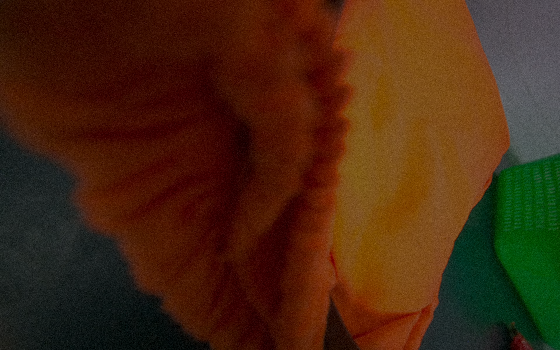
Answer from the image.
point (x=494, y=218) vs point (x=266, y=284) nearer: Point (x=266, y=284)
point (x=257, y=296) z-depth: 75 mm
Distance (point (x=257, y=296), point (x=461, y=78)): 264 mm
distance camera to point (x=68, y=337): 76 mm
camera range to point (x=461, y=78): 198 mm
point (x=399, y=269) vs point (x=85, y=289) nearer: Point (x=85, y=289)
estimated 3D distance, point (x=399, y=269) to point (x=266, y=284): 114 mm
